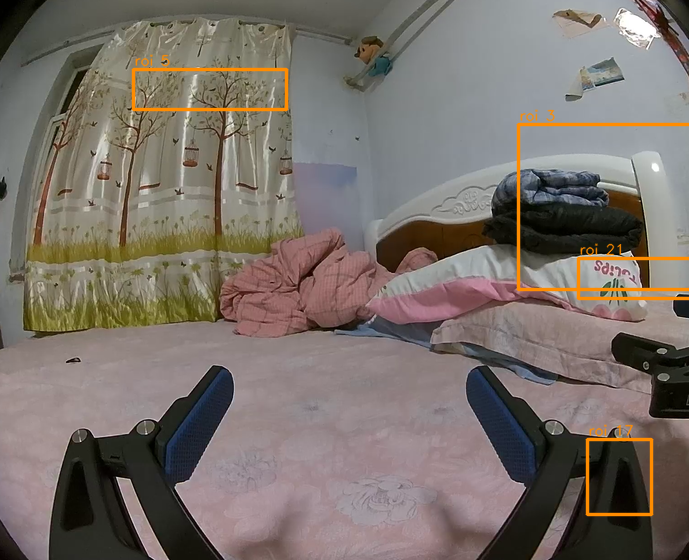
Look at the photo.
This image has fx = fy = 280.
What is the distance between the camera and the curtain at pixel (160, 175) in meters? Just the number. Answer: 1.06
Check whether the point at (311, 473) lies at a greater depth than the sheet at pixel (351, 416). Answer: nope
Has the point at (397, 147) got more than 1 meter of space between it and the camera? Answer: yep
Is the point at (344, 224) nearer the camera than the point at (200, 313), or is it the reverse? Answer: point at (200, 313)
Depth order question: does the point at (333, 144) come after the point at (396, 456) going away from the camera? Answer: yep
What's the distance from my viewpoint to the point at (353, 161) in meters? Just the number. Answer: 1.63
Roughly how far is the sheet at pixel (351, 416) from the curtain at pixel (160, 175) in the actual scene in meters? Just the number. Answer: 1.33
